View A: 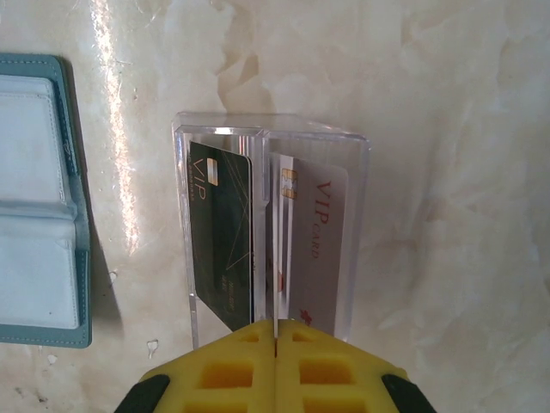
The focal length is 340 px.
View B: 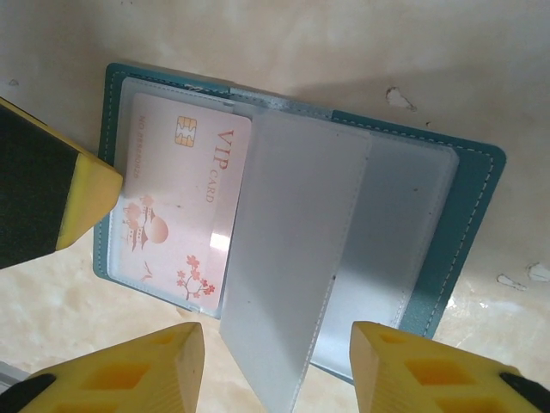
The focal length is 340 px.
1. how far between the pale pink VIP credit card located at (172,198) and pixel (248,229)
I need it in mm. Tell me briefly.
roughly 40 mm
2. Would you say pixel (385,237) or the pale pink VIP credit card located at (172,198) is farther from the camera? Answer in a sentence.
The pale pink VIP credit card located at (172,198), it's more distant.
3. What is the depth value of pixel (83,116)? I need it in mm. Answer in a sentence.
It's roughly 158 mm from the lens.
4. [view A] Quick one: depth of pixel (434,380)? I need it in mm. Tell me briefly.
Estimated at 208 mm.
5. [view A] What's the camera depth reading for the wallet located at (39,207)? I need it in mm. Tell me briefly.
Maybe 178 mm.
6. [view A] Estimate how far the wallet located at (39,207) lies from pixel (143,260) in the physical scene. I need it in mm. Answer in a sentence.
My estimate is 60 mm.
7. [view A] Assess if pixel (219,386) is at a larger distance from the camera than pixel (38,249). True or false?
false
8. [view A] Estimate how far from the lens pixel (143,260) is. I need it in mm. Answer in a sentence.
It's 194 mm away.
